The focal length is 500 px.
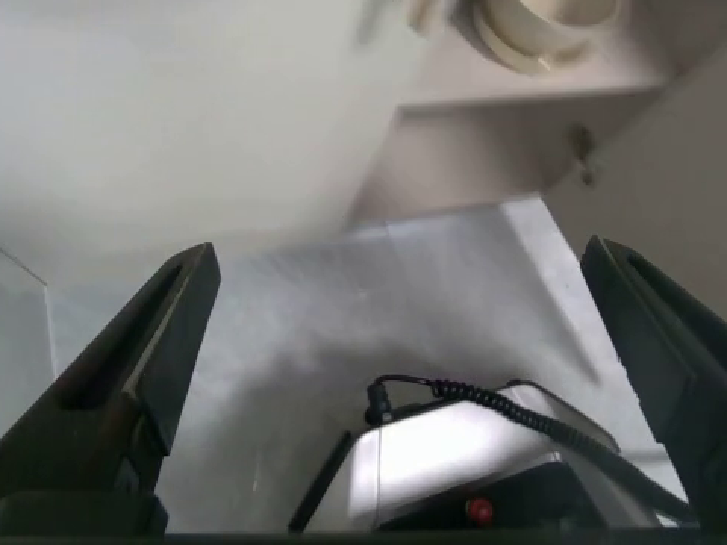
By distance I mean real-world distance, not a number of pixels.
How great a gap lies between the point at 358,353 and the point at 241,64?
56.2 cm

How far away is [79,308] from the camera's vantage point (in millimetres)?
669

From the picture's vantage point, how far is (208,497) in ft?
2.260

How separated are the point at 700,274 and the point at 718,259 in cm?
3.7

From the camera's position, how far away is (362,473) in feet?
1.833

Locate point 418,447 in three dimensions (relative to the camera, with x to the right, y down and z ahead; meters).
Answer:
(0.065, 0.207, 0.582)

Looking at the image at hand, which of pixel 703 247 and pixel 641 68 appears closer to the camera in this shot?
pixel 641 68

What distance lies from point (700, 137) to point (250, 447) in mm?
745

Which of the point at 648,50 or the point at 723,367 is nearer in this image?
the point at 723,367

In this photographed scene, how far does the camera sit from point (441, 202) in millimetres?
778

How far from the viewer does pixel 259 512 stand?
702mm

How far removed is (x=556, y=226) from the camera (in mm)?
966

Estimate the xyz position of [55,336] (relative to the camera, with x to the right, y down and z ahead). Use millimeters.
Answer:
(-418, 87, 667)

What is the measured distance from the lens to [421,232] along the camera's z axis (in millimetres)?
876

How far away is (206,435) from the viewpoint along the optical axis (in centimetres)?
70.9

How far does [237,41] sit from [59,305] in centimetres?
53.6

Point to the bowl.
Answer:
(536,18)

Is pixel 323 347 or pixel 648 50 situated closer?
pixel 648 50
